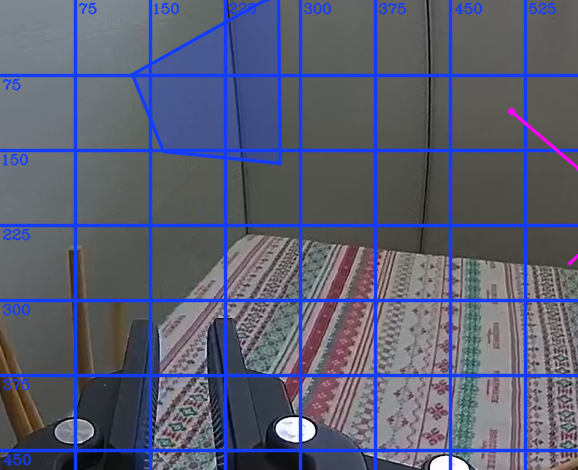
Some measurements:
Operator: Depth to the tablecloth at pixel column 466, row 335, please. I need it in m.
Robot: 0.468 meters
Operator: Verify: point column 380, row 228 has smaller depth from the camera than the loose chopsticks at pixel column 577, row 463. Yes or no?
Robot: No
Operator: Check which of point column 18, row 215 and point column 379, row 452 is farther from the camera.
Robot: Point column 18, row 215
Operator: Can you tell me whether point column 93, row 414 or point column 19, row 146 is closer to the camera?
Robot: Point column 93, row 414
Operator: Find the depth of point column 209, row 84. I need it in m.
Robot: 0.919 meters
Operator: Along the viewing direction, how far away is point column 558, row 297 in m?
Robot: 0.508 meters
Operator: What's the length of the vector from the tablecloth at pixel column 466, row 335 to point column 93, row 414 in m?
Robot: 0.444 meters
